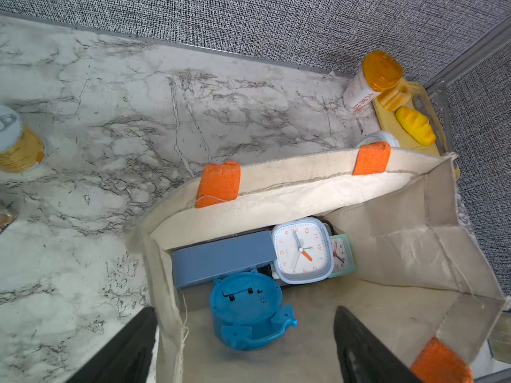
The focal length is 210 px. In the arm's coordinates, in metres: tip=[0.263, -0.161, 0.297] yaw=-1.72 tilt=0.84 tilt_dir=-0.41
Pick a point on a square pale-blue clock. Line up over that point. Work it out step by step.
Square pale-blue clock: pixel (302, 251)
Where the gripper would land: (194, 286)
Offset right in the image ≈ 0.154 m
Offset up in the image ≈ 0.049 m
Image right, in the arm's axes = (cos(yaw), sin(yaw)) = (cos(-1.72), sin(-1.72)) = (-0.149, -0.989)
Image up, in the arm's axes = (-sin(yaw), cos(yaw)) = (0.989, -0.149)
Move = offset right · image right + offset up · image up = 0.154 · (-0.149, -0.989) + 0.049 · (0.989, -0.149) = (0.026, -0.160) m
Goal = tip + move = (0.263, -0.161) + (0.026, -0.160) = (0.289, -0.321) m
Distance to move = √(0.026² + (-0.160)²) = 0.162 m
Already lined up (within 0.02 m)? 0.162 ≥ 0.02, so no
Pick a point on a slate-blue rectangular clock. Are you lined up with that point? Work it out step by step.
Slate-blue rectangular clock: pixel (222, 257)
Where the gripper would land: (194, 286)
Offset right in the image ≈ 0.030 m
Offset up in the image ≈ 0.038 m
Image right, in the arm's axes = (cos(yaw), sin(yaw)) = (cos(-1.72), sin(-1.72)) = (-0.149, -0.989)
Image up, in the arm's axes = (-sin(yaw), cos(yaw)) = (0.989, -0.149)
Move = offset right · image right + offset up · image up = 0.030 · (-0.149, -0.989) + 0.038 · (0.989, -0.149) = (0.033, -0.035) m
Goal = tip + move = (0.263, -0.161) + (0.033, -0.035) = (0.296, -0.196) m
Distance to move = √(0.033² + (-0.035)²) = 0.048 m
Lined up (within 0.02 m)? 0.048 ≥ 0.02, so no
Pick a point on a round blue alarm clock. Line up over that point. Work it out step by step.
Round blue alarm clock: pixel (247, 311)
Where the gripper would land: (194, 286)
Offset right in the image ≈ 0.067 m
Offset up in the image ≈ -0.026 m
Image right, in the arm's axes = (cos(yaw), sin(yaw)) = (cos(-1.72), sin(-1.72)) = (-0.149, -0.989)
Image up, in the arm's axes = (-sin(yaw), cos(yaw)) = (0.989, -0.149)
Move = offset right · image right + offset up · image up = 0.067 · (-0.149, -0.989) + (-0.026) · (0.989, -0.149) = (-0.036, -0.062) m
Goal = tip + move = (0.263, -0.161) + (-0.036, -0.062) = (0.227, -0.223) m
Distance to move = √((-0.036)² + (-0.062)²) = 0.072 m
Already lined up (within 0.02 m)? 0.072 ≥ 0.02, so no
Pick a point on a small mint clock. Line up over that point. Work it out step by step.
Small mint clock: pixel (340, 255)
Where the gripper would land: (194, 286)
Offset right in the image ≈ 0.237 m
Offset up in the image ≈ 0.047 m
Image right, in the arm's axes = (cos(yaw), sin(yaw)) = (cos(-1.72), sin(-1.72)) = (-0.149, -0.989)
Image up, in the arm's axes = (-sin(yaw), cos(yaw)) = (0.989, -0.149)
Move = offset right · image right + offset up · image up = 0.237 · (-0.149, -0.989) + 0.047 · (0.989, -0.149) = (0.011, -0.241) m
Goal = tip + move = (0.263, -0.161) + (0.011, -0.241) = (0.274, -0.402) m
Distance to move = √(0.011² + (-0.241)²) = 0.241 m
Already lined up (within 0.02 m)? 0.241 ≥ 0.02, so no
